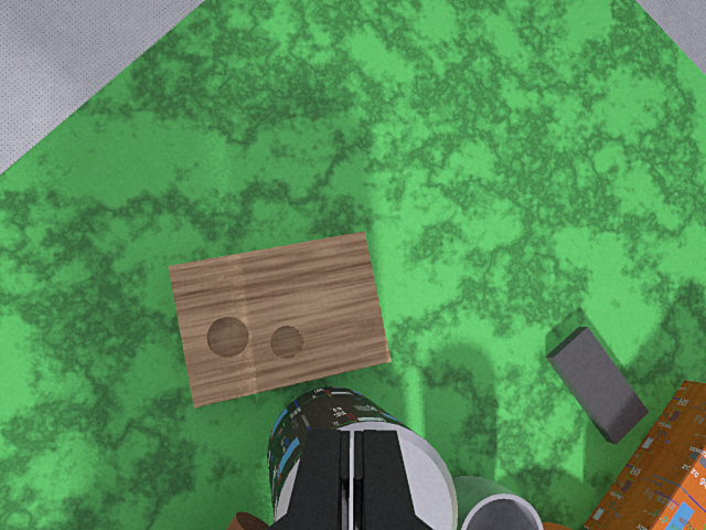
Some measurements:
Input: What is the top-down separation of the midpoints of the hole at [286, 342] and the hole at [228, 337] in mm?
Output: 33
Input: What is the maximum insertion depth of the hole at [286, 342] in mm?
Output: 7
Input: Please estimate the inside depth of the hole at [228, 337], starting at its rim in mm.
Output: 9
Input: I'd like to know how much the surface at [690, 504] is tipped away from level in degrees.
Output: 0
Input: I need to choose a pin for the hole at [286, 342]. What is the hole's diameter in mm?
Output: 19
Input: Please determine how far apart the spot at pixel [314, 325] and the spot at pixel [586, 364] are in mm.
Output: 181
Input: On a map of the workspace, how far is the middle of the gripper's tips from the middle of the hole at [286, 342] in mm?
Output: 22
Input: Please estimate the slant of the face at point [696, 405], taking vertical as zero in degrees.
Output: 0
